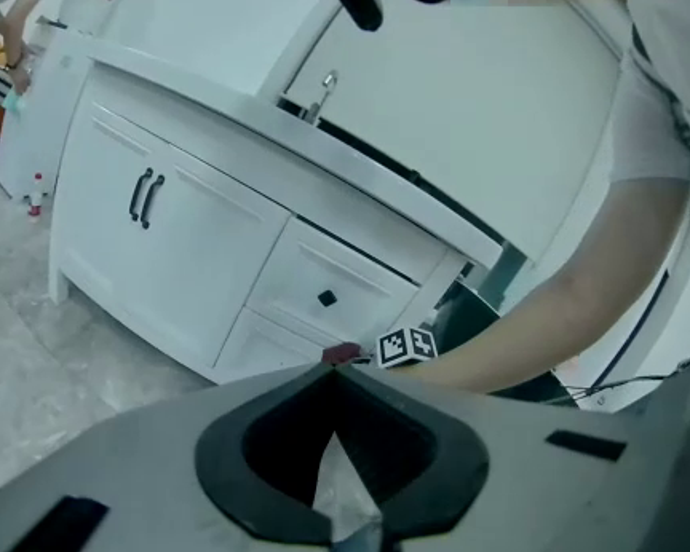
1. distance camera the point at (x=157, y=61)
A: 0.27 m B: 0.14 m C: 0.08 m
A: 0.27 m
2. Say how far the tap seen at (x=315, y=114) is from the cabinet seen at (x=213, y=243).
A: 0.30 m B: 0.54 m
B: 0.54 m
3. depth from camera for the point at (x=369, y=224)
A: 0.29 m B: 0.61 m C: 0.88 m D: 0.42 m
D: 0.42 m
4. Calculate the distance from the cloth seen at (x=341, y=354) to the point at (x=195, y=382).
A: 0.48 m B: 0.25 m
A: 0.48 m
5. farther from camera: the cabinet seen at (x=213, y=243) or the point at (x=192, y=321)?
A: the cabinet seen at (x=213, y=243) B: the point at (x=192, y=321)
B: the point at (x=192, y=321)
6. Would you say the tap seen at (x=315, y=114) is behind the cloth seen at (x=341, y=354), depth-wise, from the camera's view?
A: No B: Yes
B: Yes
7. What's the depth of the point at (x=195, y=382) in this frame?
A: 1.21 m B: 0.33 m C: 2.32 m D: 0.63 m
D: 0.63 m
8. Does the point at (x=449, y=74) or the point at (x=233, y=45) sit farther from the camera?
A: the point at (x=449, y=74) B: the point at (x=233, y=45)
A: the point at (x=449, y=74)
